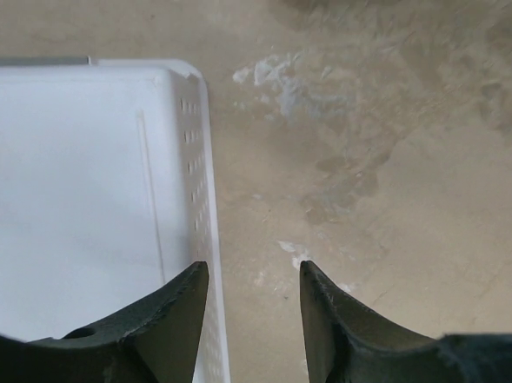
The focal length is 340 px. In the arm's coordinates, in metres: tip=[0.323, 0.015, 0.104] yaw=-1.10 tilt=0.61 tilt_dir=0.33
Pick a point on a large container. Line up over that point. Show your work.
Large container: at (103, 194)
Spot straight below the gripper: (246, 217)
Offset right in the image ≈ -0.062 m
Offset up in the image ≈ 0.033 m
Image right, in the arm's axes = (cos(yaw), sin(yaw)) = (cos(-1.10), sin(-1.10)) = (0.454, -0.891)
Image up, in the arm's axes = (-sin(yaw), cos(yaw)) = (0.891, 0.454)
Move = offset right × image right + offset up × image up = -0.062 × (0.454, -0.891) + 0.033 × (0.891, 0.454) = (0.001, 0.070) m
Target = tip + move = (0.323, 0.015) + (0.001, 0.070) = (0.324, 0.085) m
Length of the move = √(0.001² + 0.070²) = 0.070 m
Lined up before the move (within 0.02 m)? 0.070 ≥ 0.02, so no
